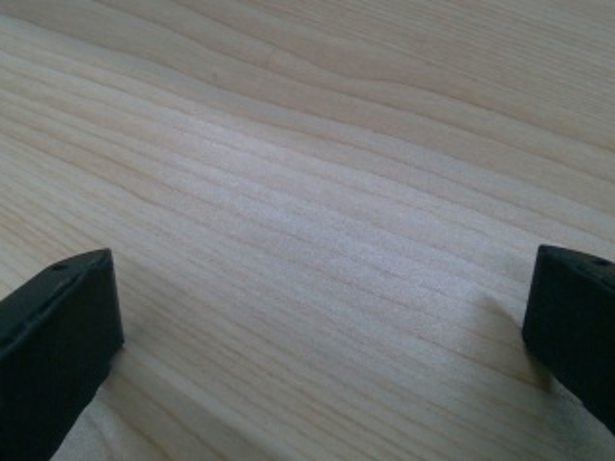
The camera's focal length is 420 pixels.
Of the two, point (418, 262) and point (35, 285), the one nearest the camera is point (35, 285).
Of the two, point (270, 438) and point (39, 206), the one nearest the camera is point (270, 438).
Seen from the camera, point (556, 60) lies at a depth of 141 mm.
From the look of it, point (360, 68) is 136 mm from the camera.
